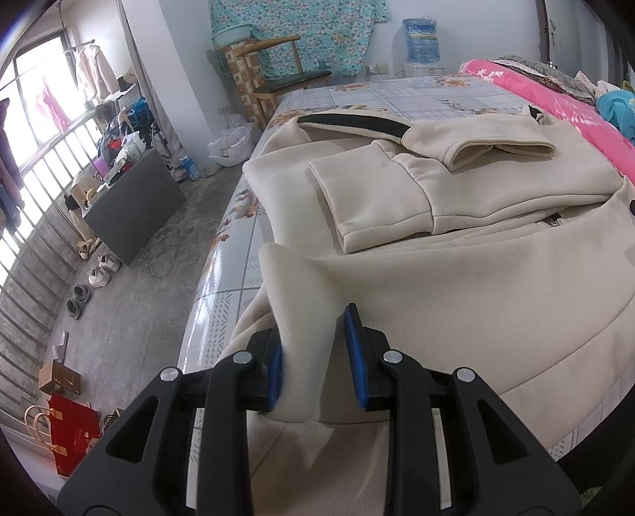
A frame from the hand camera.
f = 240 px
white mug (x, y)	Not in view
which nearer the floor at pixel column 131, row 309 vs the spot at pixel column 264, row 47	floor at pixel column 131, row 309
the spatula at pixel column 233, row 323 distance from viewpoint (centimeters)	Not in this picture
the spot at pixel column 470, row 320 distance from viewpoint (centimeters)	10.7
